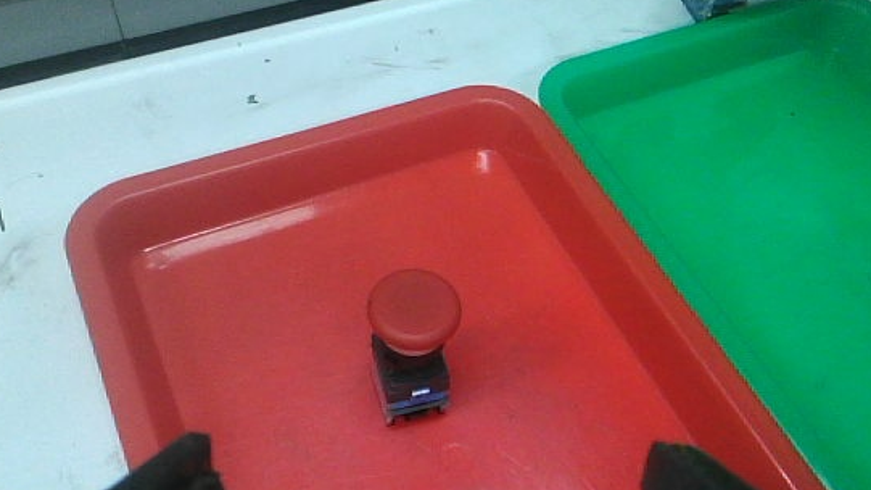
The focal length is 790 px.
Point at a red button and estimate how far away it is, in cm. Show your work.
Pixel: (412, 305)
Endpoints: (383, 279), (444, 340)
Span in pixels = sqrt((444 - 383)^2 + (340 - 279)^2) = 86 px
Real span ≈ 3.7 cm
Depth = focal length * real span / span in pixels = 790 * 3.7 / 86 = 34.0 cm
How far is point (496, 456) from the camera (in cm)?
36.2
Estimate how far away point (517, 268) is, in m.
0.422
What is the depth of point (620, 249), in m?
0.396
